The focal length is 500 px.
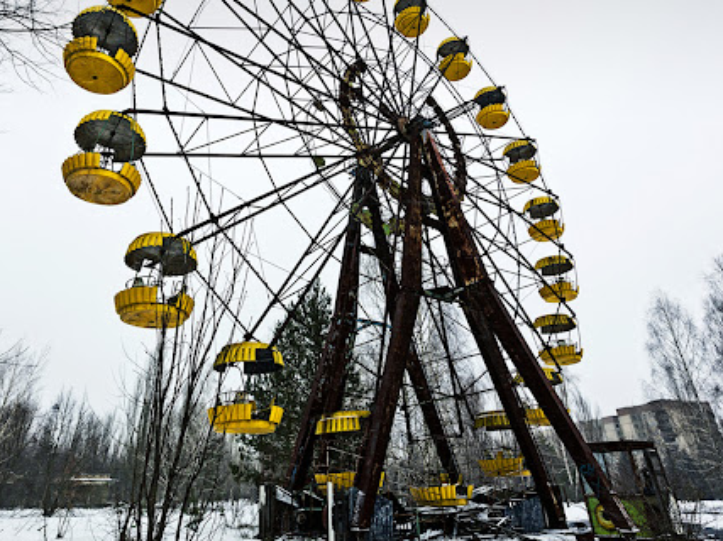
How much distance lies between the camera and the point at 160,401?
2698 mm

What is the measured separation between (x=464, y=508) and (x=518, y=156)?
8.30 m

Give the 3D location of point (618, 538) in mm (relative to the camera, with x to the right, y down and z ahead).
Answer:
(3719, 3907, 7643)

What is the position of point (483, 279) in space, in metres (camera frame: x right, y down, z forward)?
(2.23, 0.17, 9.51)

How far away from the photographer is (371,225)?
12.0 meters

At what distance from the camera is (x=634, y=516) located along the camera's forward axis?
27.0ft

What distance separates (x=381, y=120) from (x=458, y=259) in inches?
139

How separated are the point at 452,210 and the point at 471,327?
233cm

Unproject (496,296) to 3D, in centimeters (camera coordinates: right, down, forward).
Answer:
(243, 47, 933)

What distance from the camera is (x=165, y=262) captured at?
279 inches

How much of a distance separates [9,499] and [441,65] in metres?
48.2

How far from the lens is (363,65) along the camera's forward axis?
11.4m

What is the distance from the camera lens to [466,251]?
32.3 ft

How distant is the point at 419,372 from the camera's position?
11643 mm

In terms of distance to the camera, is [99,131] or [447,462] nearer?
[99,131]

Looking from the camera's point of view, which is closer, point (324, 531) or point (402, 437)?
point (324, 531)

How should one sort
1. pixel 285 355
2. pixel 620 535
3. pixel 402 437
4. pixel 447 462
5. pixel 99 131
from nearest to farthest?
pixel 99 131 → pixel 620 535 → pixel 447 462 → pixel 285 355 → pixel 402 437

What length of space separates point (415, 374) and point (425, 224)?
346cm

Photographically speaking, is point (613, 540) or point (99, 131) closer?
point (99, 131)

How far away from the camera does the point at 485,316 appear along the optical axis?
950cm

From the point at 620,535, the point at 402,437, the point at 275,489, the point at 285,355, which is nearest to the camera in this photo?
the point at 620,535

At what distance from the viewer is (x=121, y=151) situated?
20.7ft

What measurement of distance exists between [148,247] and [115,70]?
249 cm
